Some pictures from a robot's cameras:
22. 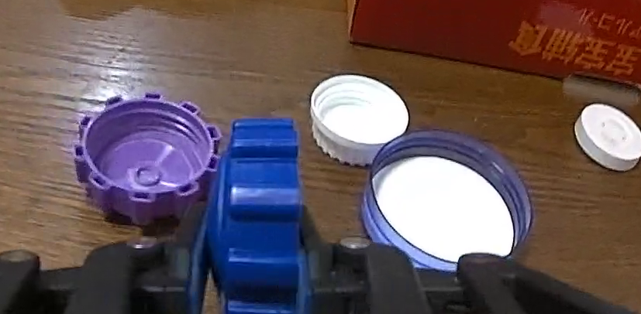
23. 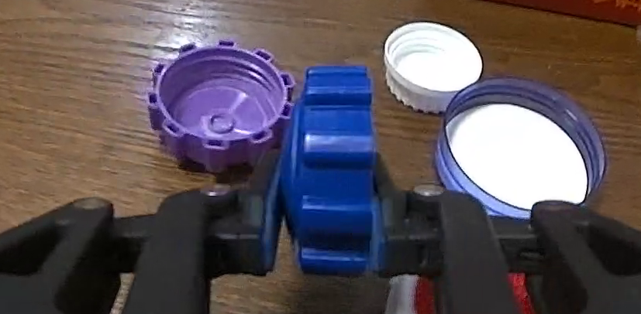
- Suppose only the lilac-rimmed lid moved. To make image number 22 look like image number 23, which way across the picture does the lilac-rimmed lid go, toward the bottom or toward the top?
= toward the top
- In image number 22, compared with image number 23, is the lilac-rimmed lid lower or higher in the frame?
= lower
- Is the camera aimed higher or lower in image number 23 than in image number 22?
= lower
